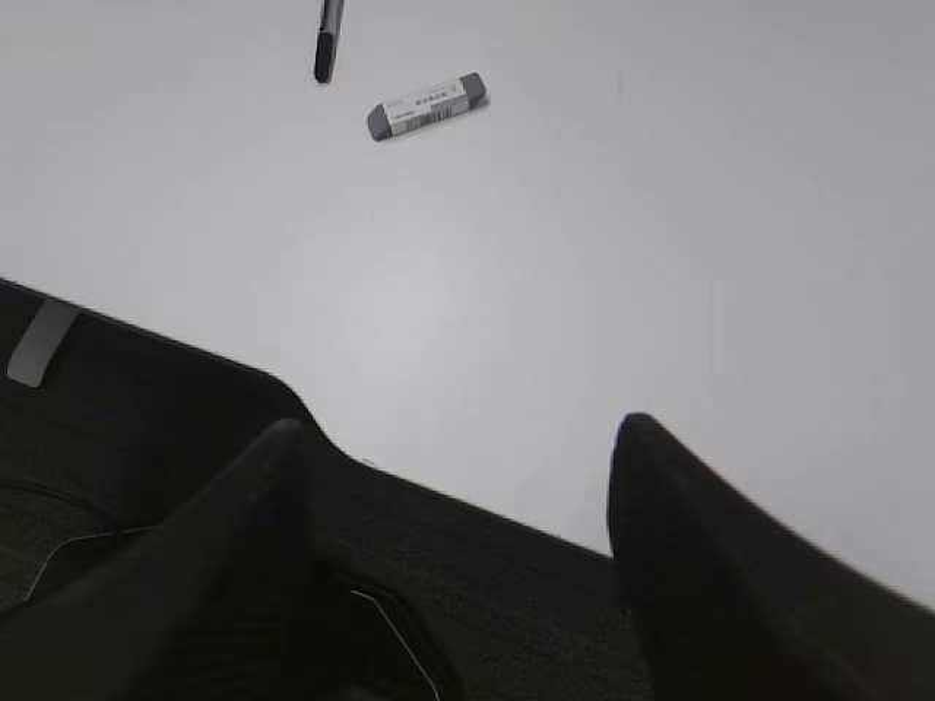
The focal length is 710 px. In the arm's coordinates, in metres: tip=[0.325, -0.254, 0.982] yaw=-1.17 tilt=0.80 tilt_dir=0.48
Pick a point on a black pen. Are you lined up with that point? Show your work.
Black pen: at (329, 37)
Where the gripper would land if it went straight down: (514, 587)
Gap right in the image ≈ -0.083 m
Gap up in the image ≈ 0.272 m
Image right, in the arm's axes = (cos(yaw), sin(yaw)) = (cos(-1.17), sin(-1.17)) = (0.390, -0.921)
Image up, in the arm's axes = (-sin(yaw), cos(yaw)) = (0.921, 0.390)
Move = gap right · image right + gap up · image up = -0.083 · (0.390, -0.921) + 0.272 · (0.921, 0.390) = (0.218, 0.183) m
Target = tip + move = (0.325, -0.254) + (0.218, 0.183) = (0.543, -0.071) m
Length of the move = √(0.218² + 0.183²) = 0.285 m
Lined up (within 0.02 m)? 0.285 ≥ 0.02, so no
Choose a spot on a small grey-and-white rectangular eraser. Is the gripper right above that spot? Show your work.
Small grey-and-white rectangular eraser: at (401, 116)
Where the gripper would land if it went straight down: (514, 587)
Gap right in the image ≈ -0.043 m
Gap up in the image ≈ 0.217 m
Image right, in the arm's axes = (cos(yaw), sin(yaw)) = (cos(-1.17), sin(-1.17)) = (0.390, -0.921)
Image up, in the arm's axes = (-sin(yaw), cos(yaw)) = (0.921, 0.390)
Move = gap right · image right + gap up · image up = -0.043 · (0.390, -0.921) + 0.217 · (0.921, 0.390) = (0.183, 0.124) m
Target = tip + move = (0.325, -0.254) + (0.183, 0.124) = (0.508, -0.130) m
Length of the move = √(0.183² + 0.124²) = 0.221 m
Lined up (within 0.02 m)? 0.221 ≥ 0.02, so no
